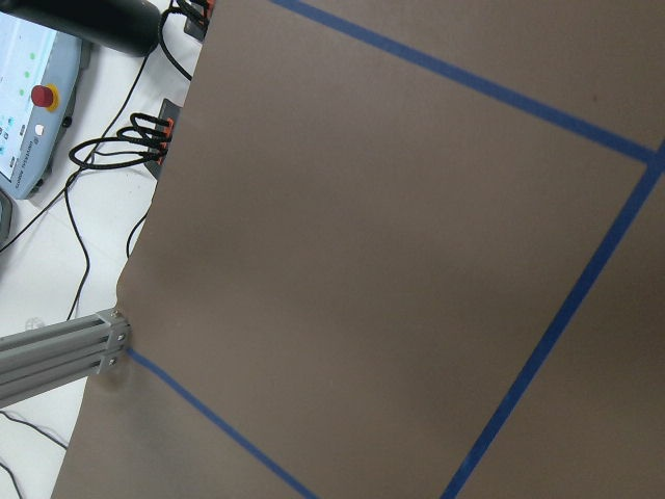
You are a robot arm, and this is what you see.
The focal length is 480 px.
Nearer to camera: the spot at pixel (285, 404), or the spot at pixel (613, 134)? Format: JSON
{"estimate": "spot at pixel (613, 134)"}

From the spot at pixel (285, 404), how far is the spot at pixel (453, 225) (centimetres)? Format: JSON
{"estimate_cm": 23.9}

Camera distance of the spot at pixel (453, 225) (centimetres)? Format: JSON
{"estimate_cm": 38.8}

Determine whether the spot at pixel (451, 25) is positioned at a distance of less than 21 cm from the camera. Format: JSON
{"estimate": false}

How far from the camera would you say the spot at pixel (631, 430) is (centimetres)? Format: JSON
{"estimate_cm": 34.9}

What's the camera's distance to the spot at pixel (584, 26) (centimetres)? Format: JSON
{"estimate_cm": 33.7}

distance camera the spot at pixel (618, 315)
(Unit: centimetres) Format: JSON
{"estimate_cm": 34.6}

What's the length of the vector from the spot at pixel (631, 430) to the spot at pixel (613, 134) (centimetres)? Format: JSON
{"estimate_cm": 21.5}

